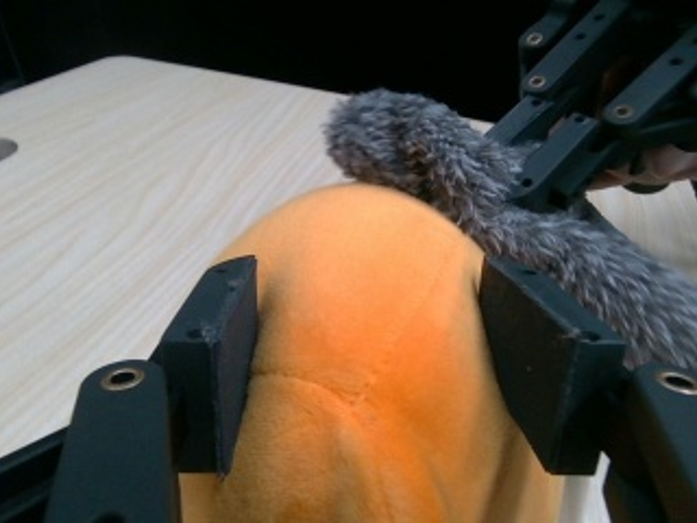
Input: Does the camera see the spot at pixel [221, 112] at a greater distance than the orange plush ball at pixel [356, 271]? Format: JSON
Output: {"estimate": true}
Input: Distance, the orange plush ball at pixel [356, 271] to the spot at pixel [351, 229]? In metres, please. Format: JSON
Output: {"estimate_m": 0.010}
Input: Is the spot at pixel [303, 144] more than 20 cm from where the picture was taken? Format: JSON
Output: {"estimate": true}
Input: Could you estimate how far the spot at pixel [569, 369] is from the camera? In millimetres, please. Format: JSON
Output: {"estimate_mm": 71}
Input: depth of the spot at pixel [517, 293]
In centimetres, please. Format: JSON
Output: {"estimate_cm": 8.5}
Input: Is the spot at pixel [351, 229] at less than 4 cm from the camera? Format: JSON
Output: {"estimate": false}
